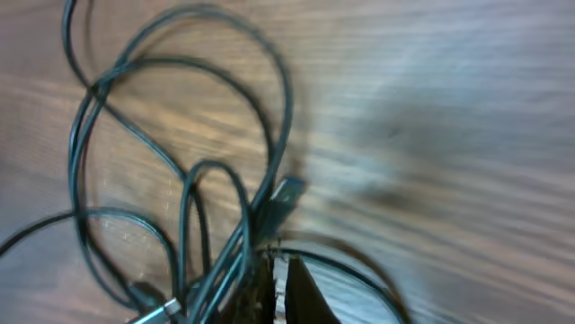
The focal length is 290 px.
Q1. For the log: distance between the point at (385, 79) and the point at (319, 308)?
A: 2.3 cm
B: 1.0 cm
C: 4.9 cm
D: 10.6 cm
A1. D

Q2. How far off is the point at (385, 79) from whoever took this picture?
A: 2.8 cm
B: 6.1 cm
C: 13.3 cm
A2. C

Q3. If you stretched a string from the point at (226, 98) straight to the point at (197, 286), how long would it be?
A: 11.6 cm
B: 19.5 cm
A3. A

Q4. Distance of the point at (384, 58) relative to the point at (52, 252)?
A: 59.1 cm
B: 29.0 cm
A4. B

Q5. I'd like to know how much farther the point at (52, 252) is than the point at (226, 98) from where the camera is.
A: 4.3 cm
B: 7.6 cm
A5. B

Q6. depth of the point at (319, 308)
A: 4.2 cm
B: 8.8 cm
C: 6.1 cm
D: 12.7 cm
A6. C

